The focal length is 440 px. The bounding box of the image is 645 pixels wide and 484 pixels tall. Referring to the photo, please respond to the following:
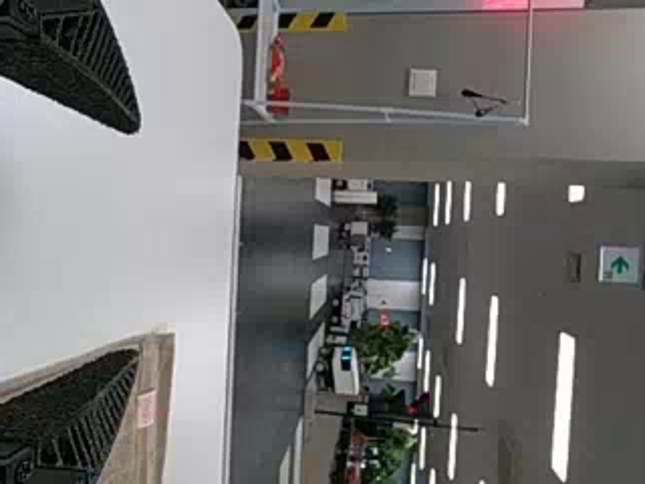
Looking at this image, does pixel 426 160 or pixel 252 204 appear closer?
pixel 426 160

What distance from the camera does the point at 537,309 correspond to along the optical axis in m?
4.750

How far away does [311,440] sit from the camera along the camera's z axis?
7136mm

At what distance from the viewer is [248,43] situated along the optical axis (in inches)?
84.83

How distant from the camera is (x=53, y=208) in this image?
0.872ft

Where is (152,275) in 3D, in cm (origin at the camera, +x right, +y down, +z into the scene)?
(-15.1, 2.9, 38.2)

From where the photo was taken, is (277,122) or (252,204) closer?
(277,122)

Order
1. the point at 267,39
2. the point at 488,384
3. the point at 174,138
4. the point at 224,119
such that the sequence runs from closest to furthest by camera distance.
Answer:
the point at 174,138
the point at 224,119
the point at 267,39
the point at 488,384

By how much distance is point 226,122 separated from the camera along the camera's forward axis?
0.531 meters

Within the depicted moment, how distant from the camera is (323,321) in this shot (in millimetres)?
8573

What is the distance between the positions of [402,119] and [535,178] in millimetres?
1005

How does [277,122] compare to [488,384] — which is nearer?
[277,122]

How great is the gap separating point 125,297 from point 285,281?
15.244 feet

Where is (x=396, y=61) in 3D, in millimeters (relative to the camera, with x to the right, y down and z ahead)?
(347, -855, 2066)

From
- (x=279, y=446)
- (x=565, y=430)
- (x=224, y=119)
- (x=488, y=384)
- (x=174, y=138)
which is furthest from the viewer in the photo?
(x=488, y=384)

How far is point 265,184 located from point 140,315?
3.611 metres

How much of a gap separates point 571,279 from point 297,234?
3.053 m

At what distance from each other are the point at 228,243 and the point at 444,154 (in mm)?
1682

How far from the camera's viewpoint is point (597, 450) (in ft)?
10.872

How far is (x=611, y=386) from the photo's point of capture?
3171 mm

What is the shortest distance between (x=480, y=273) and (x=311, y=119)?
19.958 ft

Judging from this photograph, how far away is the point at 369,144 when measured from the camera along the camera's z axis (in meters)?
2.079

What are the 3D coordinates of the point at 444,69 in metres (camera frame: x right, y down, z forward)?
(0.566, -0.804, 2.035)
